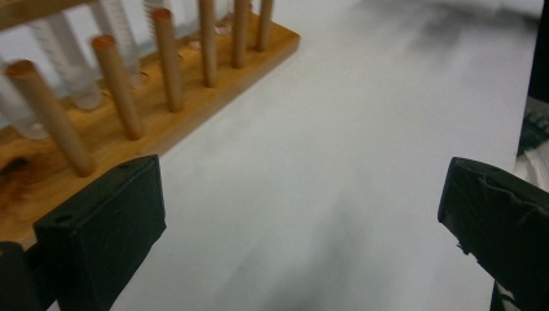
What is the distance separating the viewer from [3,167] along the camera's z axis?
0.14m

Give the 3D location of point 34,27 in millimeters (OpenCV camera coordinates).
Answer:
(-108, -58, 126)

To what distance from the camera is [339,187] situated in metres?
0.17

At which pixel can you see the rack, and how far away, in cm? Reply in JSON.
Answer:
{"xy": [149, 110], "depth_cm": 17.0}

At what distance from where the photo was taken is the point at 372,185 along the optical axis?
17.6 cm

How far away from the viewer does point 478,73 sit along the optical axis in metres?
0.27

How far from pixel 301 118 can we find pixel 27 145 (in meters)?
0.16

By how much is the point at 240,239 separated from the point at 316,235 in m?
0.04

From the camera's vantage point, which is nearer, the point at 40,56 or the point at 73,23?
the point at 40,56

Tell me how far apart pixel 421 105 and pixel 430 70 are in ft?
0.20

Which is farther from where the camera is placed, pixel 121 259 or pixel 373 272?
pixel 373 272

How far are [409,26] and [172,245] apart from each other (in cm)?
33.2

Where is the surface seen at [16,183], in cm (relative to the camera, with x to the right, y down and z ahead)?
(-12.1, 1.3, 13.1)

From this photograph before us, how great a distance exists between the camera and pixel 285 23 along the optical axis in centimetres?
28.6

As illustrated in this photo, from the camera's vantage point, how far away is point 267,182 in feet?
0.55

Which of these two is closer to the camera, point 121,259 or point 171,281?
point 121,259

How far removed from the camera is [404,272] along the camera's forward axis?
145mm

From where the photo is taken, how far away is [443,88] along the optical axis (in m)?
0.25
